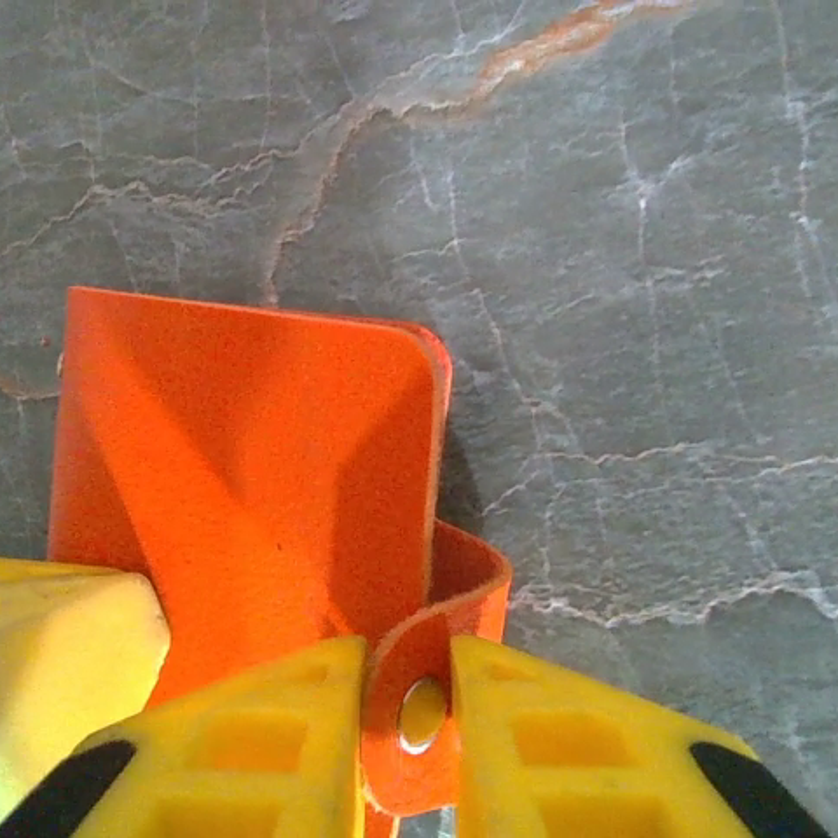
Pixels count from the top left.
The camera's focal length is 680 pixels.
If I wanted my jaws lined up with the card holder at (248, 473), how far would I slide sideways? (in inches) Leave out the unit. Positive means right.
-1.0

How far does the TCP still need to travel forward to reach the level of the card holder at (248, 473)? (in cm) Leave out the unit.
1.9

